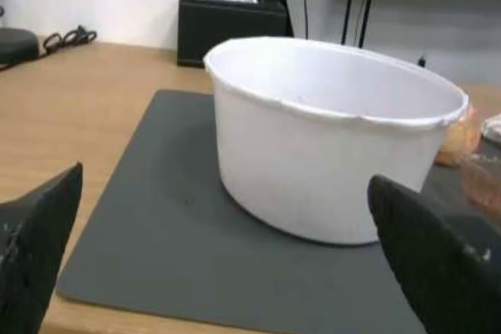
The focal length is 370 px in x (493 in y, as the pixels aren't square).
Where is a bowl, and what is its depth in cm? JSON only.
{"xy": [316, 116], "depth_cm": 26.4}
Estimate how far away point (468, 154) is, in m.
0.440
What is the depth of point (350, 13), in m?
2.695
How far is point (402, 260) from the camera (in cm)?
10.7
